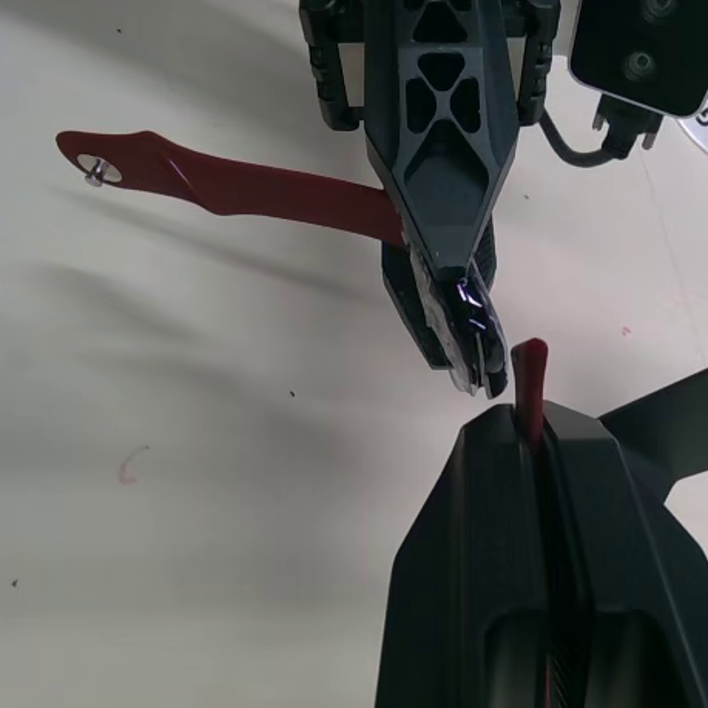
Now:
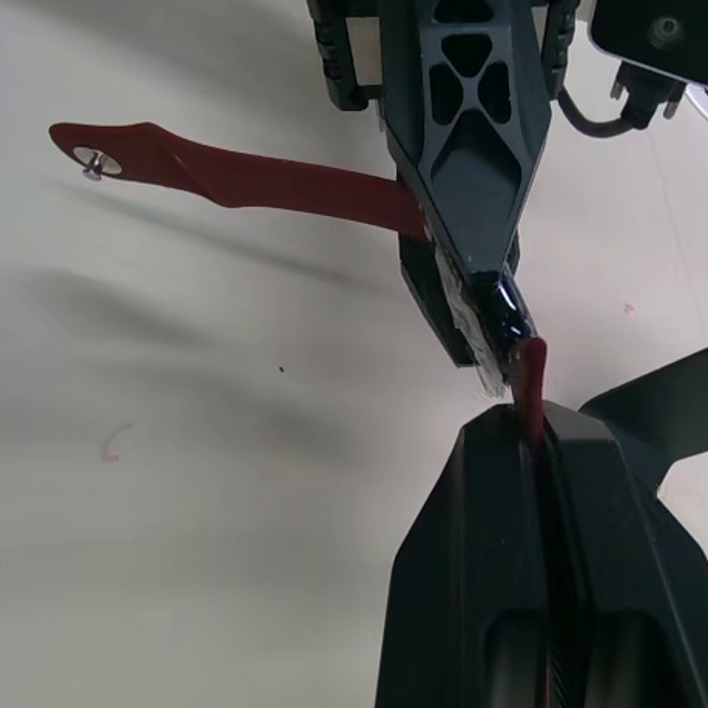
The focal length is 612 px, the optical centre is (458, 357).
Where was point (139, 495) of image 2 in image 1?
[155, 516]
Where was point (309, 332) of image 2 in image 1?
[318, 355]
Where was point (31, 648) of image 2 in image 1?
[51, 667]
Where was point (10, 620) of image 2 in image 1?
[30, 640]
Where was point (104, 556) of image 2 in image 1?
[121, 575]
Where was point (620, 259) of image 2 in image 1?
[619, 283]
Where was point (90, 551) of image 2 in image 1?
[108, 571]
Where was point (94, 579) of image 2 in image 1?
[112, 598]
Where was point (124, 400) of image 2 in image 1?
[141, 422]
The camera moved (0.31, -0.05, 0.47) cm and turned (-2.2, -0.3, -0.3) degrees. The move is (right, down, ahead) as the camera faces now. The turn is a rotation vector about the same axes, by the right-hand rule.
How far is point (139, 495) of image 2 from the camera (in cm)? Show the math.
Same point in image 1: (155, 516)
Lens distortion: small
With the camera's turn undone = (155, 516) rotated by (2.2, 0.3, 0.3) degrees = (161, 489)
Shift in x = 161 - 139 = 22 px
Pixels from centre = 161 - 458 = -297 px
Depth = (focal length * move right - pixels from centre * move ahead) / shift = (612 * 0.31 - (-297) * 0.47) / 22 = (189.72 - (-139.59)) / 22 = 329.31 / 22 = 15.0 cm
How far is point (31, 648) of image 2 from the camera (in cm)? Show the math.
Same point in image 1: (51, 667)
Lens distortion: small
With the camera's turn undone = (51, 667) rotated by (2.2, 0.3, 0.3) degrees = (61, 635)
Shift in x = 61 - 31 = 30 px
Pixels from centre = 61 - 458 = -397 px
Depth = (focal length * move right - pixels from centre * move ahead) / shift = (612 * 0.31 - (-397) * 0.47) / 30 = (189.72 - (-186.59)) / 30 = 376.31 / 30 = 12.5 cm
